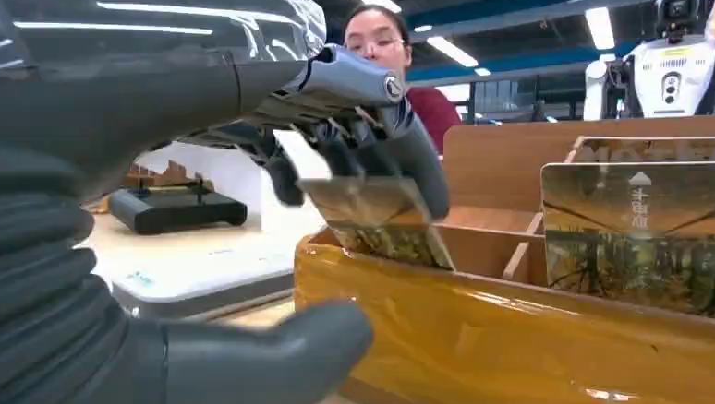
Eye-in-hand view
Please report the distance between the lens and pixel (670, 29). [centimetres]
Around 150.1 centimetres
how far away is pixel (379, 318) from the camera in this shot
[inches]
Around 6.3 inches
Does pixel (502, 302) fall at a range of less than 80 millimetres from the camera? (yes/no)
No
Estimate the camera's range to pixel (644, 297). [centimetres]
Around 11.8 centimetres
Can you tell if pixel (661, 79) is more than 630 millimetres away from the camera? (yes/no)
Yes
